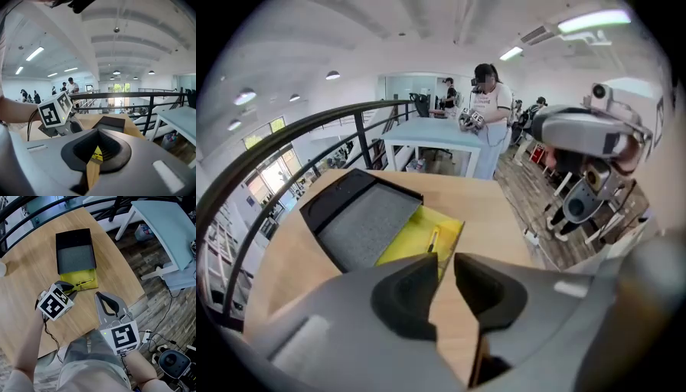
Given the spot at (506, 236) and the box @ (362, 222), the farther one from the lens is the spot at (506, 236).
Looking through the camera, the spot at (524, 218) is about 1369 millimeters away.
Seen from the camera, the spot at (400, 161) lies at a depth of 1603 millimeters.
